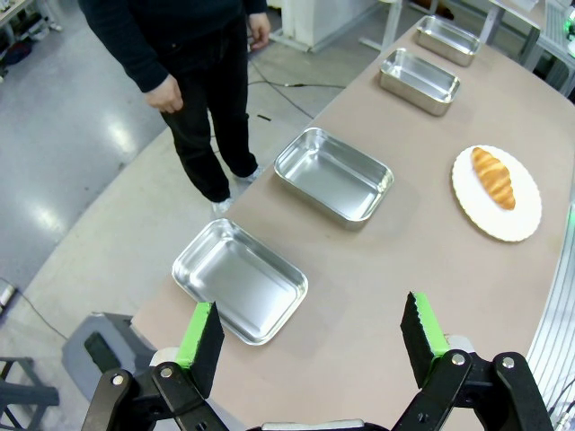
(1) Tell me the distance between the camera and the container @ [241, 281].
Solution: 51.4 centimeters
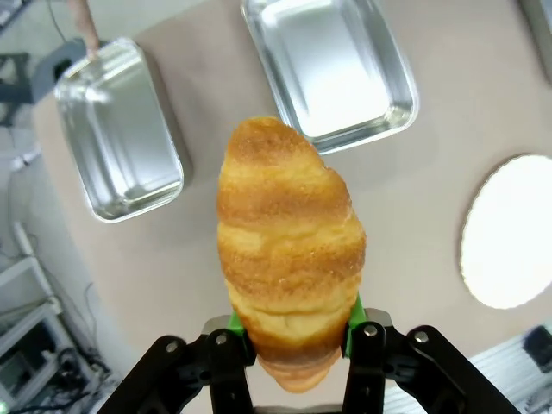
(2) Tell me the distance between the camera and the spot at pixel [254, 58].
Solution: 31.6 centimeters
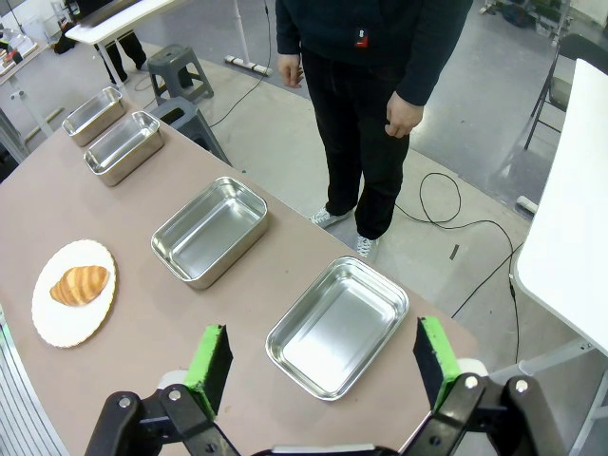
(3) Tell me the distance between the camera and the container @ [339, 326].
Solution: 48.7 centimeters
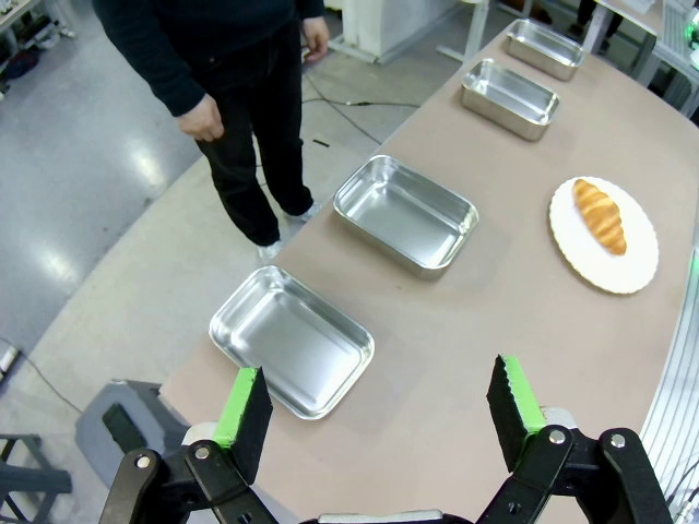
(4) Tell me the distance between the camera and the pan @ [292, 341].
Solution: 51.4 centimeters
